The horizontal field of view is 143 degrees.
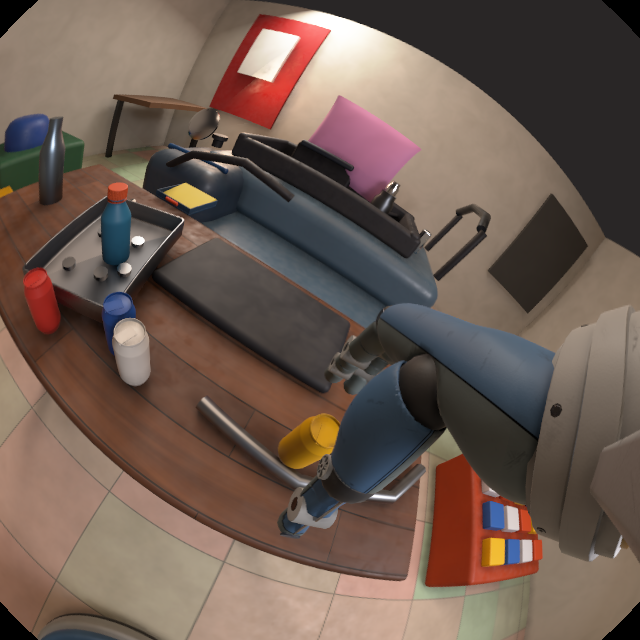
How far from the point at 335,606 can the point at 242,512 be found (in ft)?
3.547

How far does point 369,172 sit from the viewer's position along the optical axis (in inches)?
60.94

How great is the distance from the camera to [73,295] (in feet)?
0.737

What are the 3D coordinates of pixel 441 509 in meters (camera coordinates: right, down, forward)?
(0.713, 1.112, 1.100)

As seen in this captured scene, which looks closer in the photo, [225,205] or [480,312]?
[225,205]

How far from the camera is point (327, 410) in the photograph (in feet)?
1.273

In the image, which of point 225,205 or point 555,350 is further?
point 555,350

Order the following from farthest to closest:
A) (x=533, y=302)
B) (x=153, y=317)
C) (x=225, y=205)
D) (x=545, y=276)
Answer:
(x=533, y=302), (x=545, y=276), (x=225, y=205), (x=153, y=317)

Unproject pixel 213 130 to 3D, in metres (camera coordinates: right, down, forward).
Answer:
(-0.719, -1.280, 1.300)

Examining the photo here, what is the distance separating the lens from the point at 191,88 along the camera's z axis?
7.711 feet

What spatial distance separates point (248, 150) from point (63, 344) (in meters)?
1.576

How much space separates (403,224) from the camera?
1744mm

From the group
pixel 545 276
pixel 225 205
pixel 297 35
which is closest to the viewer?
pixel 225 205

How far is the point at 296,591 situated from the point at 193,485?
989 millimetres

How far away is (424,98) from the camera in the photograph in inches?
76.73

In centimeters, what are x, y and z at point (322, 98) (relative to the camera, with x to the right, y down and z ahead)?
(3.0, -261.7, 224.3)

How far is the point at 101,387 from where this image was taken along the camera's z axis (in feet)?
0.749

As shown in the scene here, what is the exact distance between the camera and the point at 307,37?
1.729 metres

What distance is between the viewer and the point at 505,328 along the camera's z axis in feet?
10.347

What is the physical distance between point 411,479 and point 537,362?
1.209 feet

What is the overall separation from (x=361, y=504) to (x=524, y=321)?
403.7 centimetres

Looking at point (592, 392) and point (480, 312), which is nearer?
point (592, 392)

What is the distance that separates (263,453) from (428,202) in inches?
123.53
